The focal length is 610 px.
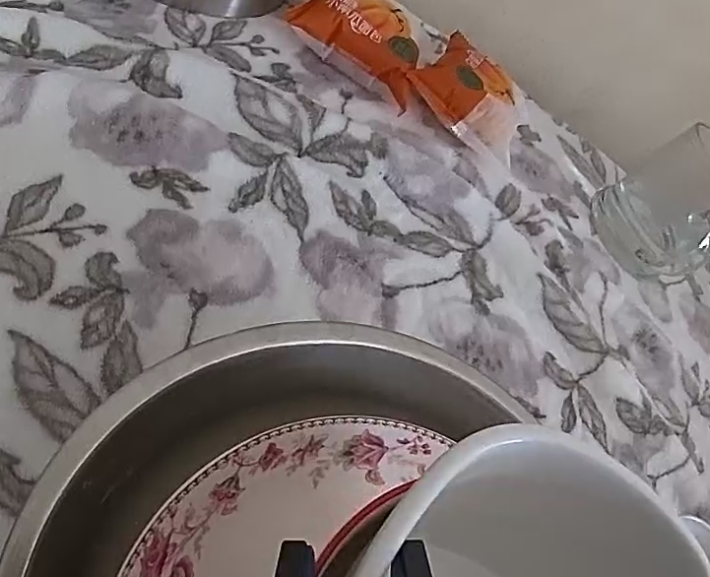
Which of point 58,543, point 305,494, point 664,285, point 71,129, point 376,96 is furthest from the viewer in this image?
point 664,285

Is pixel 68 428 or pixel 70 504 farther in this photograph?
pixel 68 428

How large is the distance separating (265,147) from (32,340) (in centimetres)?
15.2

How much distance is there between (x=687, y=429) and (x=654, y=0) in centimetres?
35.8

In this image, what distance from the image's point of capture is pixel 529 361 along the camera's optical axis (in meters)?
0.337

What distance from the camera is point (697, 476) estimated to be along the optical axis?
35.7 cm

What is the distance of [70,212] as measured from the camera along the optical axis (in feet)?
0.806

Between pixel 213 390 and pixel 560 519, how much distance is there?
0.109 metres

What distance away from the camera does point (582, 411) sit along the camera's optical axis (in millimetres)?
340

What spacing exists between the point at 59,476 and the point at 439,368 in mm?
137

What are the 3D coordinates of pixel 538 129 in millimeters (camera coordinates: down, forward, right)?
(-137, 478, 150)

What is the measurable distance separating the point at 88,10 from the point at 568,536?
36.1 cm

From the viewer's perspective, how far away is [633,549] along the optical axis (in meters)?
0.143

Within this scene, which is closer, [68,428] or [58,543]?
[58,543]

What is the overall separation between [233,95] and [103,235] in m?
0.113

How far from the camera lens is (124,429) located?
158 millimetres

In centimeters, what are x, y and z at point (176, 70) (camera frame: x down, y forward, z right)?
(-12.2, 30.6, -9.5)

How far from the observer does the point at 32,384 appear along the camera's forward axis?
203 mm

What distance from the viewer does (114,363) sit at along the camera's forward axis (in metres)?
0.223

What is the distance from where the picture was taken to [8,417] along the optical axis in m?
0.193

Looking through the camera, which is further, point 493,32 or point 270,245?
point 493,32

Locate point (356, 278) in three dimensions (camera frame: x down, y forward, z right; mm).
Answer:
(-5, 304, 1)

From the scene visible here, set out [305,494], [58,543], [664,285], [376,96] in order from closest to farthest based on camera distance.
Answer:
[58,543] < [305,494] < [376,96] < [664,285]
